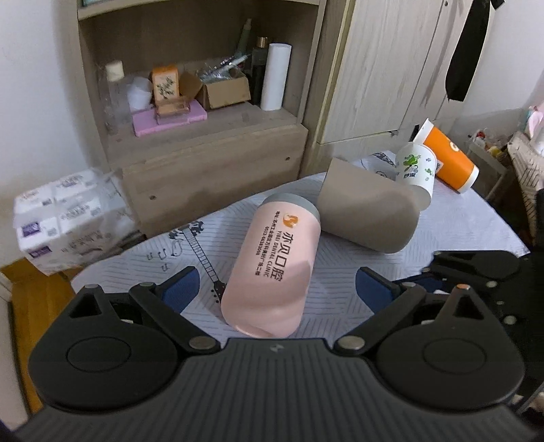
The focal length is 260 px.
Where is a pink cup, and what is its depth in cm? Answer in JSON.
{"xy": [275, 269], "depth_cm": 16.8}
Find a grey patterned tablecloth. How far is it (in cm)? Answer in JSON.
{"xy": [340, 269], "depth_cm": 24.2}
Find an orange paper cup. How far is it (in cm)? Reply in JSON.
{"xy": [449, 156], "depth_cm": 35.0}
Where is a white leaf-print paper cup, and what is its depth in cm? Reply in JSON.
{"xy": [417, 170], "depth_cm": 29.2}
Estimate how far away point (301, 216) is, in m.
0.202
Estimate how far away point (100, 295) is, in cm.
8.0
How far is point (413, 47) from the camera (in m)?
0.525
